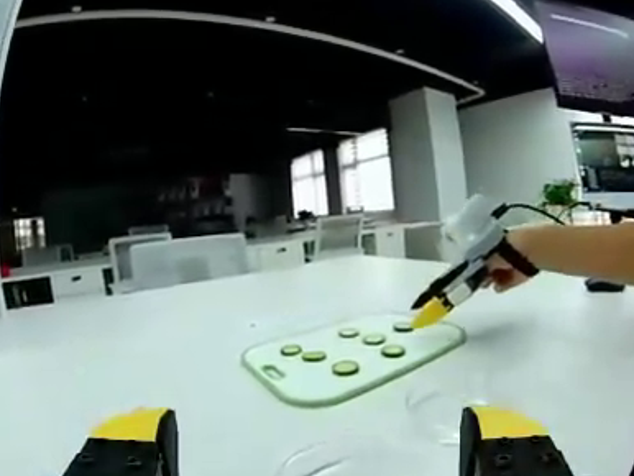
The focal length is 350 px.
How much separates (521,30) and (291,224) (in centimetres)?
359.8

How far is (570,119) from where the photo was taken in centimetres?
356.1

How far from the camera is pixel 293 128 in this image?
15.768 feet

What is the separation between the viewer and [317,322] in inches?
23.38

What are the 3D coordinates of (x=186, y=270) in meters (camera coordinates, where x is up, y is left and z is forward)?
(-0.111, 0.456, 1.153)

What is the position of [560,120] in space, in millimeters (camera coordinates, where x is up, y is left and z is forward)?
(1614, -3331, 3693)

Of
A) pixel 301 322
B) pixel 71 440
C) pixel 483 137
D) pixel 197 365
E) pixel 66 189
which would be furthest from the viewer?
pixel 483 137

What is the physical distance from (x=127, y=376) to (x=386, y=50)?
147.12 inches

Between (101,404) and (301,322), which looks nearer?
(101,404)

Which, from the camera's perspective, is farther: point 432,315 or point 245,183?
point 245,183

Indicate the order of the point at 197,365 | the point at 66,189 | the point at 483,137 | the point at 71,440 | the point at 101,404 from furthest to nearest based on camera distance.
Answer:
the point at 483,137 → the point at 66,189 → the point at 197,365 → the point at 101,404 → the point at 71,440

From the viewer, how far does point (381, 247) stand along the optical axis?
3270mm

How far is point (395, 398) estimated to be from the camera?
31.8 cm

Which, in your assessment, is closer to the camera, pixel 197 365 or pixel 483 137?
pixel 197 365

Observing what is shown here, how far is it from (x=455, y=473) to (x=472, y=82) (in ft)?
16.527

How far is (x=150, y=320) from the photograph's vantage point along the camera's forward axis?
665mm

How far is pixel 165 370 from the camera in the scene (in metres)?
0.414

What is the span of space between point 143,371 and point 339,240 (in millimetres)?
2562

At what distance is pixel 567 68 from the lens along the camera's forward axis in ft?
2.164

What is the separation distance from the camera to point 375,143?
5309 millimetres

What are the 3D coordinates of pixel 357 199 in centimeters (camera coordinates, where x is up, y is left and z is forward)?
(62.5, -65.1, 558.8)

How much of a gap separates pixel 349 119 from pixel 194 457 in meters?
5.393

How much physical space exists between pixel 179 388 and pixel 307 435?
18.2cm
